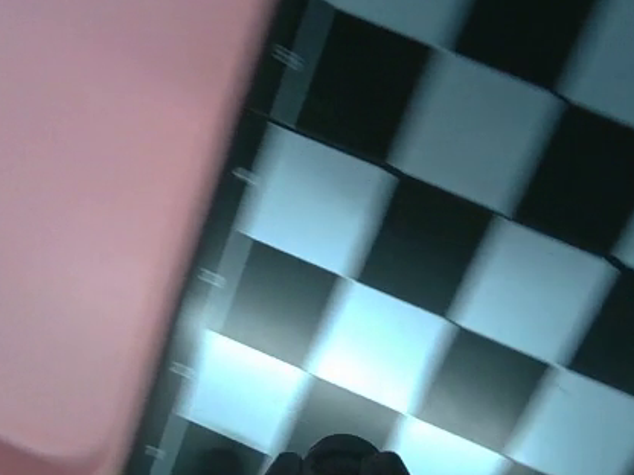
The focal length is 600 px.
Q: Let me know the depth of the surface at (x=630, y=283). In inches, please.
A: 6 inches
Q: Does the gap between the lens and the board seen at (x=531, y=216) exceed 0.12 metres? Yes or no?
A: yes
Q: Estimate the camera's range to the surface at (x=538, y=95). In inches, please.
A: 6 inches
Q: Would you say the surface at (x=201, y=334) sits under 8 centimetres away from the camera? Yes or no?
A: no
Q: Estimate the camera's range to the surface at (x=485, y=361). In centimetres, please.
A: 16 centimetres
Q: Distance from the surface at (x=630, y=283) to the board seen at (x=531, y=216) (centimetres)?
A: 3 centimetres
